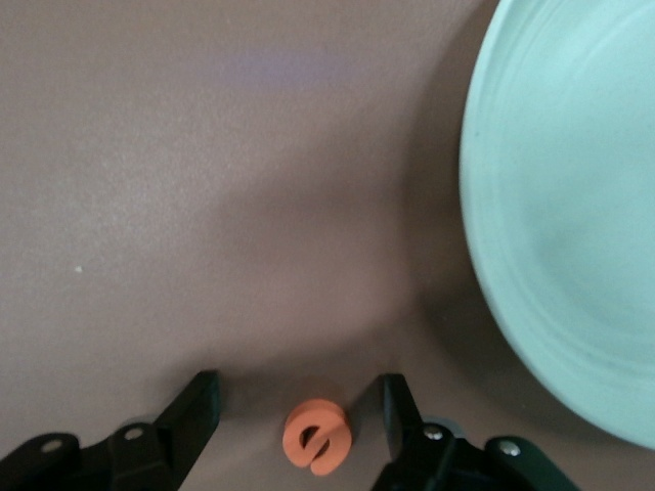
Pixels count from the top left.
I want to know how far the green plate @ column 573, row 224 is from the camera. 13.9 cm
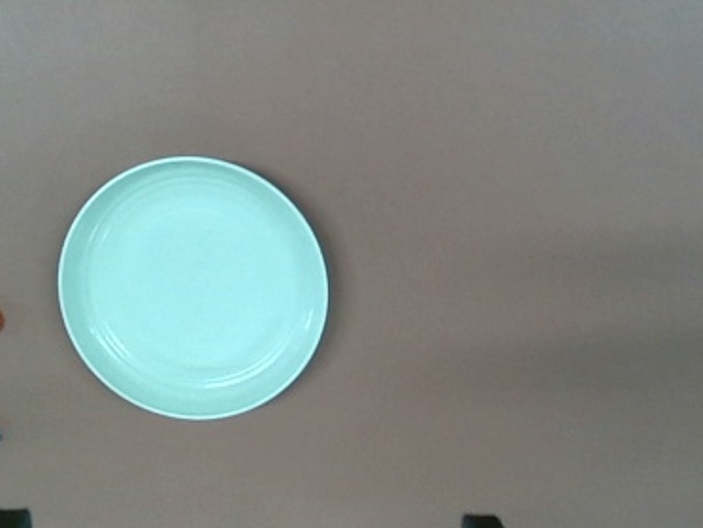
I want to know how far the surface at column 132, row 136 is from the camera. 52.8 cm
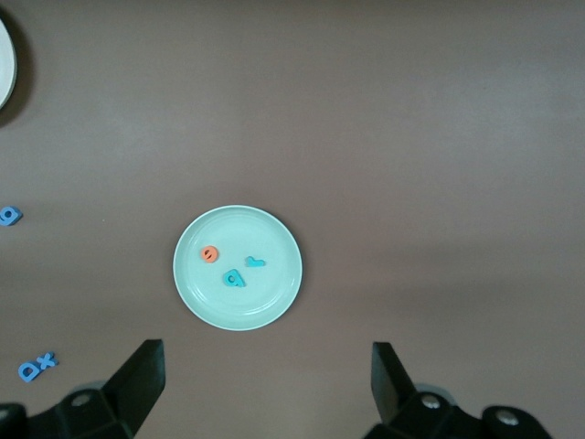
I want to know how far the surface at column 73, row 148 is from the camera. 54.5 cm
